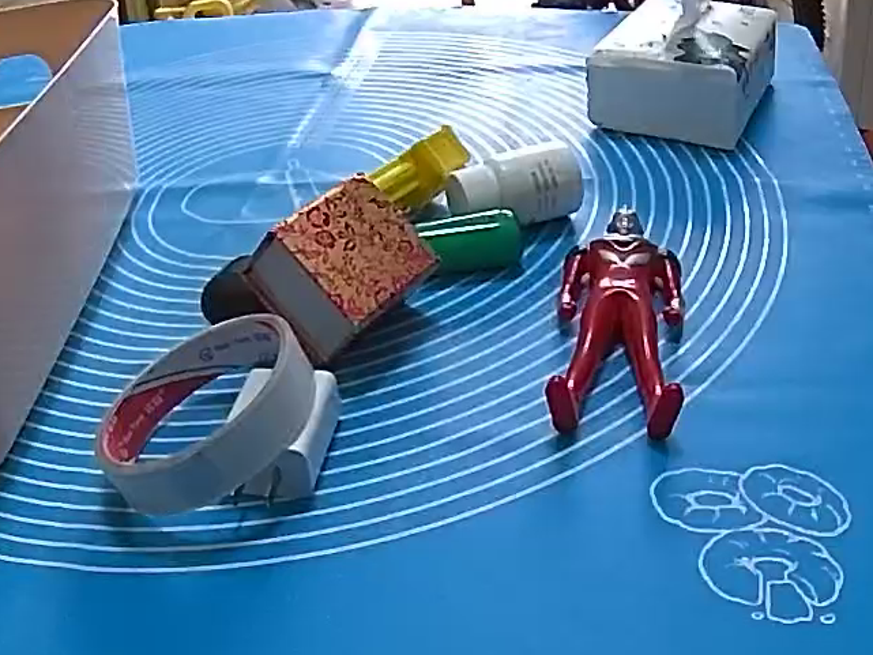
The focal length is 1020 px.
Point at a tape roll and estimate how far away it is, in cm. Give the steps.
Pixel: (263, 429)
Opposite edges: (111, 480), (305, 356)
Size in the image = √((305 - 111)² + (480 - 356)²) = 230 px
Physical size ≈ 8.1 cm
Distance from the camera = focal length · physical size / size in the image = 1020 · 8.1 / 230 = 35.9 cm
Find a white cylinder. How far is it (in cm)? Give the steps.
Pixel: (535, 183)
Opposite edges: (448, 201), (581, 174)
Size in the image = √((581 - 448)² + (201 - 174)²) = 136 px
Physical size ≈ 6.7 cm
Distance from the camera = focal length · physical size / size in the image = 1020 · 6.7 / 136 = 50.2 cm
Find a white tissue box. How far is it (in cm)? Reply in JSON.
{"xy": [642, 91], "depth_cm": 55.9}
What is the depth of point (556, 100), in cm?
62.8
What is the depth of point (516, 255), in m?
0.466
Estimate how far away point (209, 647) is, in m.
0.311
